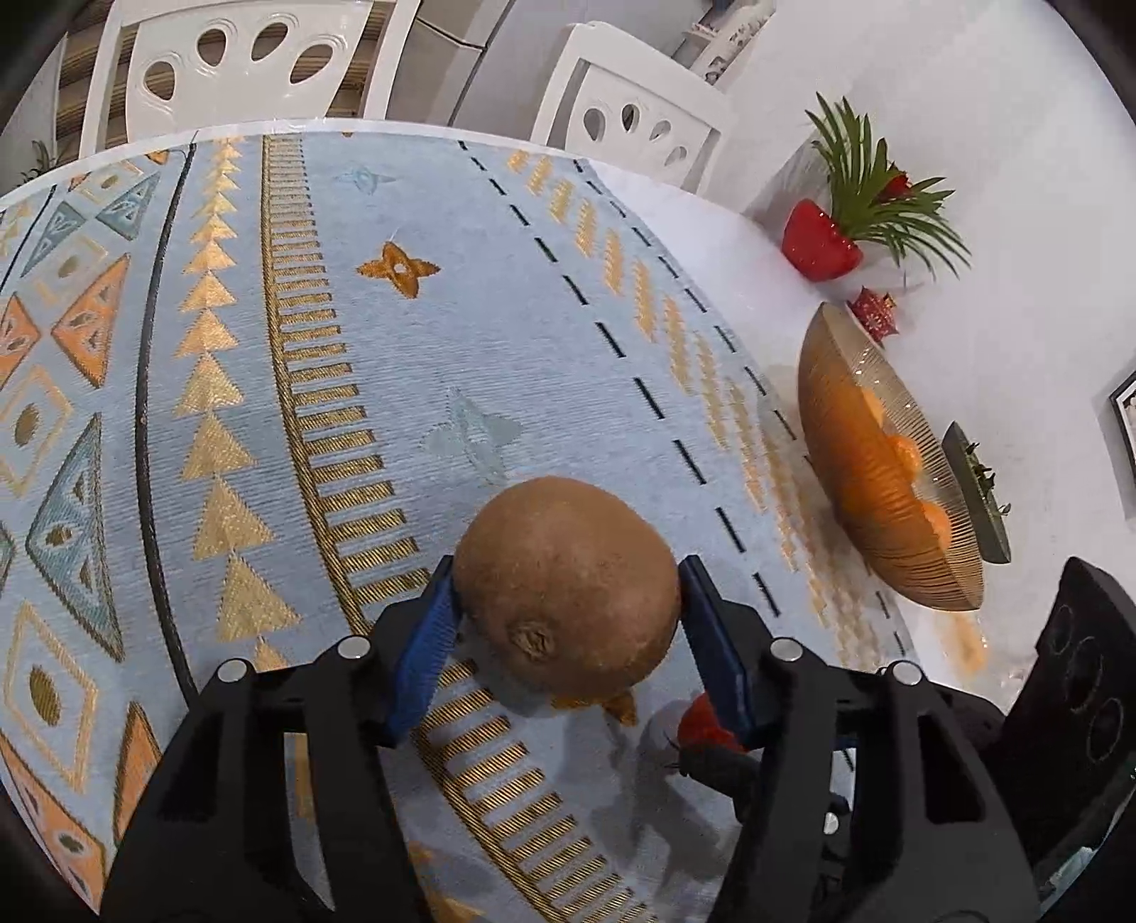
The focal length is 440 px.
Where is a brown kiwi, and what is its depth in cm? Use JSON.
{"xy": [565, 583], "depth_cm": 9.2}
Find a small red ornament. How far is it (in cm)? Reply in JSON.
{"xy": [874, 309], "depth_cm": 60.0}
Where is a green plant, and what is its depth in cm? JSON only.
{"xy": [873, 195], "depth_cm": 48.7}
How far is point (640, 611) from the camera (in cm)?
9.5
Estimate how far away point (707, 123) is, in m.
0.54
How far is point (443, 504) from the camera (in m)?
0.15
